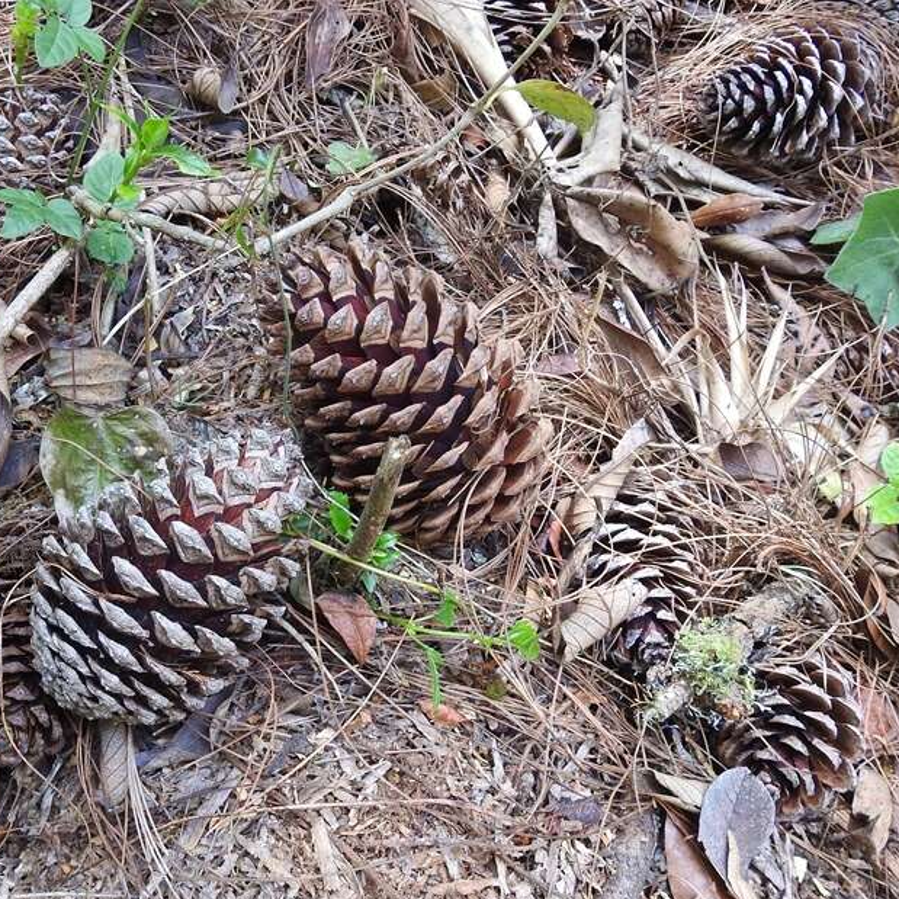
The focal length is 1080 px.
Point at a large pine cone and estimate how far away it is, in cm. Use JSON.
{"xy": [411, 394], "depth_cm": 35.6}
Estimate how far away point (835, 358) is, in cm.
46.0
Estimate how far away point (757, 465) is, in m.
0.434
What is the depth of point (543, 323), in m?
0.437
